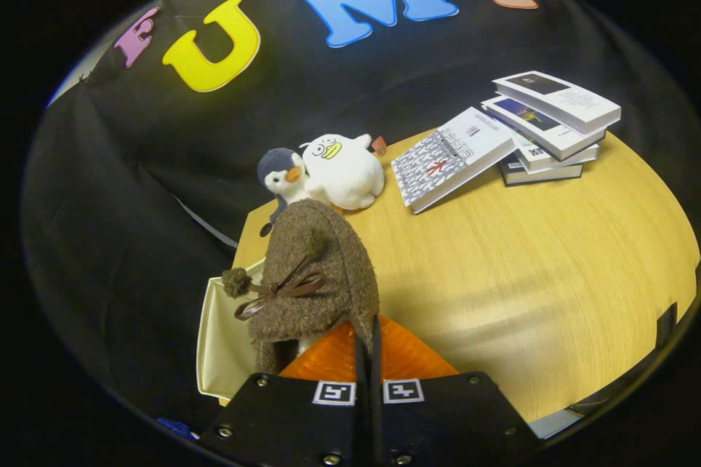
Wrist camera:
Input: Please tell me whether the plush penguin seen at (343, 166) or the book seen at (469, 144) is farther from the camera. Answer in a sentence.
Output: Seen from the camera, of the plush penguin seen at (343, 166) and the book seen at (469, 144) the further one is the plush penguin.
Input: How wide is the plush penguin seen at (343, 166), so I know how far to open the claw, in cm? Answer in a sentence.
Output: The plush penguin seen at (343, 166) has a width of 15.5 cm.
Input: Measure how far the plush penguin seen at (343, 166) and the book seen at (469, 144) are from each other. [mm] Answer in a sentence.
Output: Between the plush penguin seen at (343, 166) and the book seen at (469, 144), the distance is 250 mm.
